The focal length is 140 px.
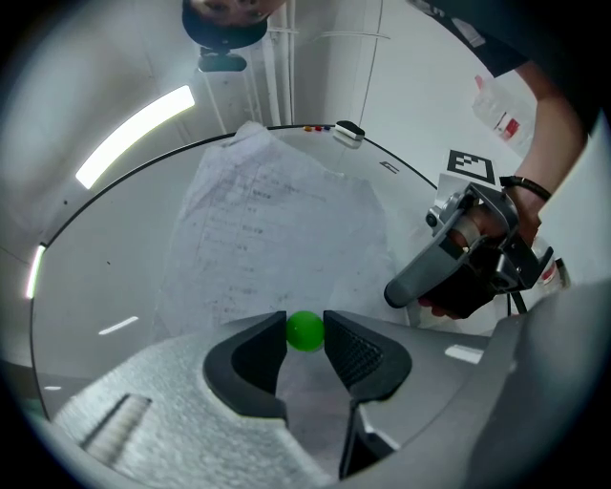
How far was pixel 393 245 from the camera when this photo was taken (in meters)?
0.200

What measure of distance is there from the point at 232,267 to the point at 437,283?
0.185 metres

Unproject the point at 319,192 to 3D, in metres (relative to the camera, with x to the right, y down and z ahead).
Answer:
(0.018, -0.068, 0.189)

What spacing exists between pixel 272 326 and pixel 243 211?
12.5 centimetres

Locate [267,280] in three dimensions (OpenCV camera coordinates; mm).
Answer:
(-37, 37, 136)

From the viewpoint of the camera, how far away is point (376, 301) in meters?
0.144

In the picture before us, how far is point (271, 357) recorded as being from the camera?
76 mm

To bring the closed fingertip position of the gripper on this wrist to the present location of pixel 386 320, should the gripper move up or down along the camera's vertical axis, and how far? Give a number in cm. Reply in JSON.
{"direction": "down", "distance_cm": 3.3}

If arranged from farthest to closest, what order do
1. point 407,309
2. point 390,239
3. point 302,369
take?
point 390,239
point 407,309
point 302,369

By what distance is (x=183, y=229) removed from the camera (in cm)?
14.9

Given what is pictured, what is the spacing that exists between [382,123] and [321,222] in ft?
4.976

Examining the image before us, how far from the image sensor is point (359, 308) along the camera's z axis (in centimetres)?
13.6

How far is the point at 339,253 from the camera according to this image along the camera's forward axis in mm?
166

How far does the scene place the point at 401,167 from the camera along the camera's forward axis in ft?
1.314

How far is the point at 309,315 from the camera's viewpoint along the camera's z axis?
104 millimetres

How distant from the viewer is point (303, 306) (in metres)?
0.132

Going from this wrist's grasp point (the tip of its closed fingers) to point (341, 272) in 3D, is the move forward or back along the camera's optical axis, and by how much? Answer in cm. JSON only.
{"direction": "forward", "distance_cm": 4.6}

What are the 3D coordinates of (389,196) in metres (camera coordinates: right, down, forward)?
(0.182, -0.101, 0.278)

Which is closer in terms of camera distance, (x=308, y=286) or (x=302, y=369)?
(x=302, y=369)

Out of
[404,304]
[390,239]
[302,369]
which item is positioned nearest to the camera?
[302,369]

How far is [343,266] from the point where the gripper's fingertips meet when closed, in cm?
6.6

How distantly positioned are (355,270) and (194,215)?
213mm

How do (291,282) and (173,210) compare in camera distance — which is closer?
(291,282)

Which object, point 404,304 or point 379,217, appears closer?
point 404,304

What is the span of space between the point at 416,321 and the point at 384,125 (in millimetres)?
1567

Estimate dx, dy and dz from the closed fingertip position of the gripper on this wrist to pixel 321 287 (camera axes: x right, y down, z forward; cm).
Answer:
(0.8, -0.7, 3.4)

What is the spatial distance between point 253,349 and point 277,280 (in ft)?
0.261
